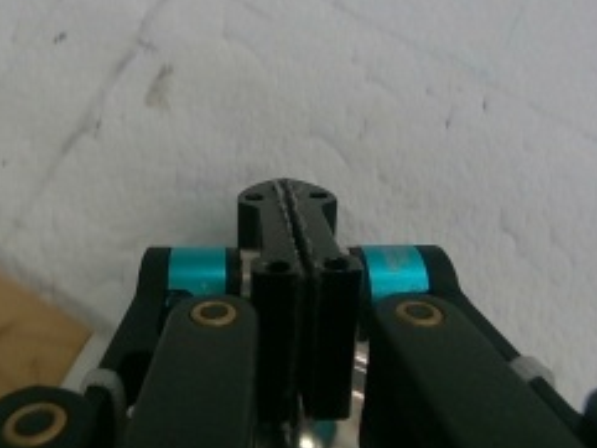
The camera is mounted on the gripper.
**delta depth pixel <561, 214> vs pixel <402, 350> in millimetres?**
63

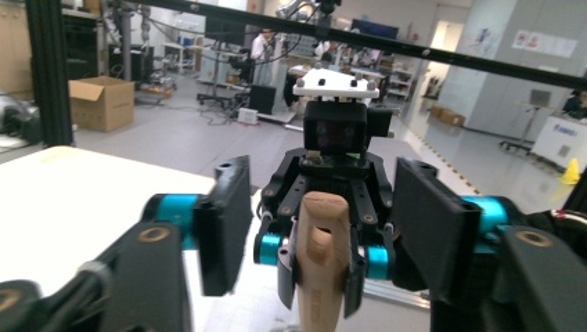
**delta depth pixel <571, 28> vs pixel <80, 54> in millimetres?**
922

